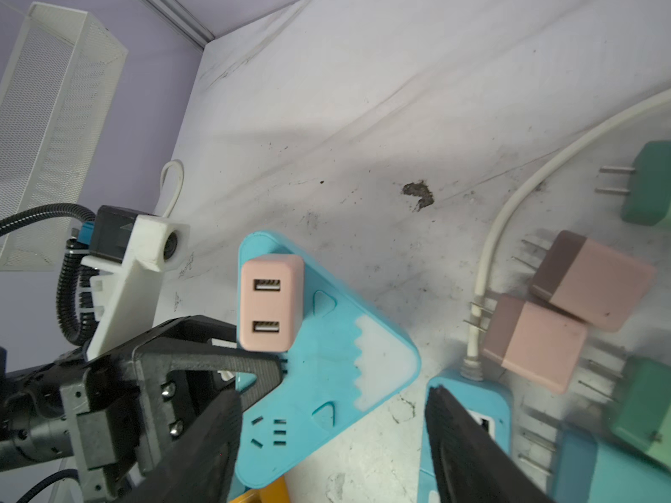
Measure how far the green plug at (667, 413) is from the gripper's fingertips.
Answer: 16.9cm.
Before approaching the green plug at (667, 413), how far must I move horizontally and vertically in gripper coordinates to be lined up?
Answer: 16.2cm right, then 4.3cm down.
